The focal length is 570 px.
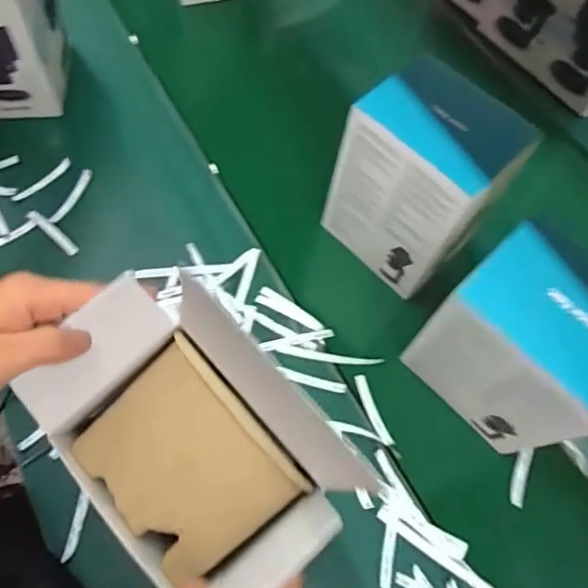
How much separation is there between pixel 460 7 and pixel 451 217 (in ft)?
1.975

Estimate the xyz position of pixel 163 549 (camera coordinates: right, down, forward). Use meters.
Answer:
(-0.088, 0.170, 0.391)

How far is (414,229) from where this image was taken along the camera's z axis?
2.018ft

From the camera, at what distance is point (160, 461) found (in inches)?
15.73

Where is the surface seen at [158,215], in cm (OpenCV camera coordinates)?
(-19.1, -11.1, 78.0)

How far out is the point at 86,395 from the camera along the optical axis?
1.252 ft

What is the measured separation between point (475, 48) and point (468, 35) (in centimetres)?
2.6

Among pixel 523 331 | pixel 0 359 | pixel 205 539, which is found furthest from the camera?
pixel 523 331

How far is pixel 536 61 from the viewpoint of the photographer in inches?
34.41

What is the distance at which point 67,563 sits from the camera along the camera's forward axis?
56.4 centimetres

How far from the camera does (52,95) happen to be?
2.482 ft

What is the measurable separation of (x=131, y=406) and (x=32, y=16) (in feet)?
1.797

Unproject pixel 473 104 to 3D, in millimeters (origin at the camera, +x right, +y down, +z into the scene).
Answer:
(178, -190, 559)

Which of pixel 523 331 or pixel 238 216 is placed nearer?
pixel 523 331

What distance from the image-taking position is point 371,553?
0.602 m

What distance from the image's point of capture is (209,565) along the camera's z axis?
0.384m

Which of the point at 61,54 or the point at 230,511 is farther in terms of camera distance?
the point at 61,54

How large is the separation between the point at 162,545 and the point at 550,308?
34.5 cm

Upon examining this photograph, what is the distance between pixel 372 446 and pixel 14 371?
0.420 m

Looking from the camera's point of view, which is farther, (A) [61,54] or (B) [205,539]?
(A) [61,54]

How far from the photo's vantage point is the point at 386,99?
1.822ft

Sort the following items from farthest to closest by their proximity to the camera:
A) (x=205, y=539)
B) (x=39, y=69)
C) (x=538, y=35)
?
(x=538, y=35) > (x=39, y=69) > (x=205, y=539)

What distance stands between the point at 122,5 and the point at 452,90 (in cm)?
69.5
